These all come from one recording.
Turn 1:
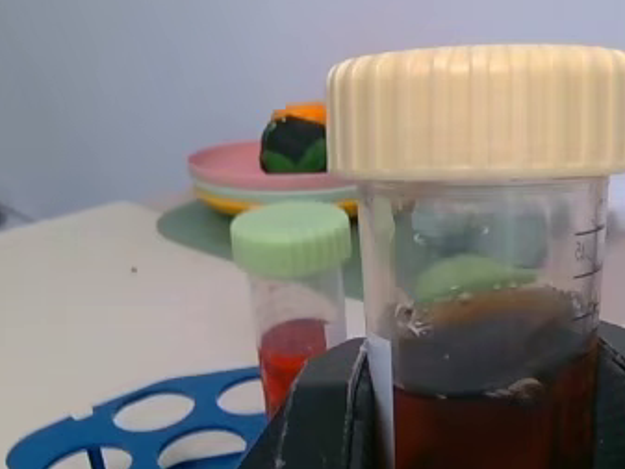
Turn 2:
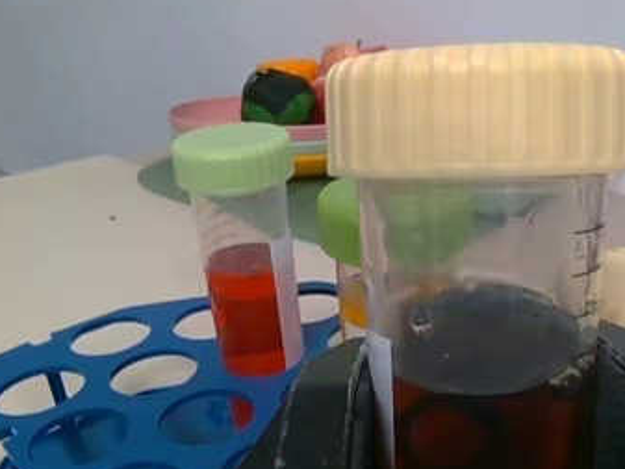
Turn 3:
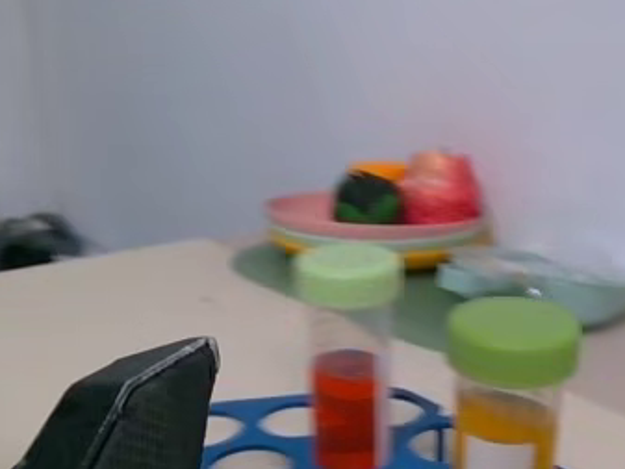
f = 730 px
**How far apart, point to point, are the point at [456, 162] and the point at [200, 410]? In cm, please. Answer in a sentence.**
The distance from the point at [456, 162] to the point at [200, 410] is 58.5 cm.

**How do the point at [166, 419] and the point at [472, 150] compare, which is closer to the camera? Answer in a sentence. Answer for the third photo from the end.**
For the point at [166, 419] versus the point at [472, 150], closer to the camera is the point at [472, 150].

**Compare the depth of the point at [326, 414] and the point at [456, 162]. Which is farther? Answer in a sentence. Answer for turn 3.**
Comparing the point at [326, 414] with the point at [456, 162], the object at greater depth is the point at [456, 162].

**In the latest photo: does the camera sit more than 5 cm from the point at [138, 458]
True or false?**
true

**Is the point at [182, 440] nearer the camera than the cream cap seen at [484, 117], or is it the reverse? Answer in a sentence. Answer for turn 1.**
In the depth comparison of the point at [182, 440] and the cream cap seen at [484, 117], the closer one is the cream cap seen at [484, 117].

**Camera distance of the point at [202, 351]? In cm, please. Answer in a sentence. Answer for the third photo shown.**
From the lens, the point at [202, 351] is about 9.8 cm away.

